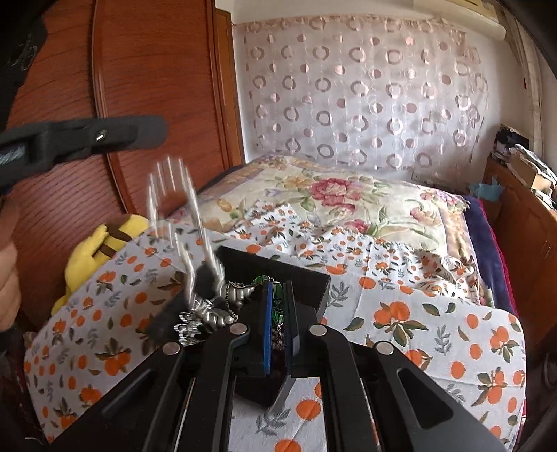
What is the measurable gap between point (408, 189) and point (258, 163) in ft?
2.975

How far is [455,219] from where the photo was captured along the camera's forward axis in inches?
30.33

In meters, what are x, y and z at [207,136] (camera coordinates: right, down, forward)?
(-0.400, -0.559, 1.085)

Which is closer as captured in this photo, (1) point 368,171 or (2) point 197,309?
(2) point 197,309

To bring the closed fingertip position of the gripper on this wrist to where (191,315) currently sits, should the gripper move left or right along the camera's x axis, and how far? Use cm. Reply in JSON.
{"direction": "left", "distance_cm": 8.6}

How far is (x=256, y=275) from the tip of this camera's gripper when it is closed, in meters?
0.097

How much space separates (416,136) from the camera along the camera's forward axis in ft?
4.658

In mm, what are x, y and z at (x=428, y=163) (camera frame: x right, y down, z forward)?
(1340, -634, 1483)

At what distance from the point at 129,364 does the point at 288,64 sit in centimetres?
220.3

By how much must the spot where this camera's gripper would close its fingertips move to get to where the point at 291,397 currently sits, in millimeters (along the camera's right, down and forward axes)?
(11, 106, 19)

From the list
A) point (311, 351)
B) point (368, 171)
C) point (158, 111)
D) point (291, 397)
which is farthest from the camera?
point (368, 171)

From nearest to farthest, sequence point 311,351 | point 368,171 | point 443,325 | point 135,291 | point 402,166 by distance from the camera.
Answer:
point 311,351 < point 443,325 < point 135,291 < point 402,166 < point 368,171

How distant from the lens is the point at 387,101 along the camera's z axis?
1.368 meters

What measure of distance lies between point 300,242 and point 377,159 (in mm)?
1505

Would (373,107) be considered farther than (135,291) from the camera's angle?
Yes

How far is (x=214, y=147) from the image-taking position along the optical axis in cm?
117.1

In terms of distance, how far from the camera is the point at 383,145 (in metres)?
1.622

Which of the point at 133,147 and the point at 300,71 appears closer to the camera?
the point at 133,147

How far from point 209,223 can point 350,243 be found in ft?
1.707

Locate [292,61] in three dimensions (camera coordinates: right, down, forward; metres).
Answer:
(0.140, -1.577, 1.482)

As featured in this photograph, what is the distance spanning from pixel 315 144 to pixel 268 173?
0.987 m

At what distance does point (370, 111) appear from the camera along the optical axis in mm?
1495

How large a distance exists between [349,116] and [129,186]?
5.740ft

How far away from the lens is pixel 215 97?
102.0 cm

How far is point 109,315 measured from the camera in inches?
8.62

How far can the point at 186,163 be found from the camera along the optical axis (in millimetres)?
1005

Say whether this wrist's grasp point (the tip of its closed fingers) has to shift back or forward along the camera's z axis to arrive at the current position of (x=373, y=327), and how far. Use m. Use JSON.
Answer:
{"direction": "forward", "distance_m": 0.065}
